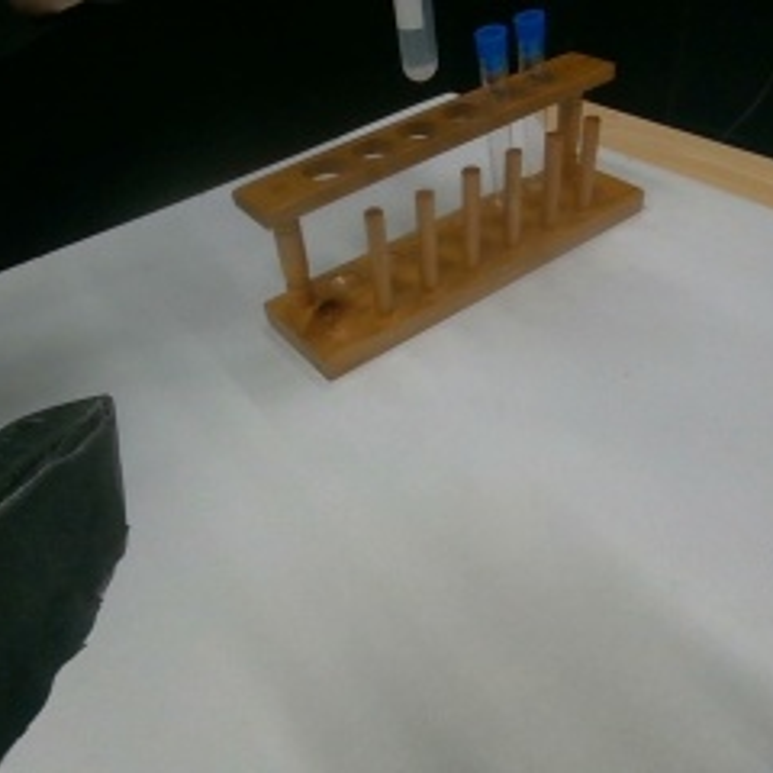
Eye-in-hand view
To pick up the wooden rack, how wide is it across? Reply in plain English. Close to 10.5cm.
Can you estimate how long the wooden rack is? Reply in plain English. Best guess, 19.1cm.
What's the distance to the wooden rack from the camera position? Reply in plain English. Looks like 37.6cm.
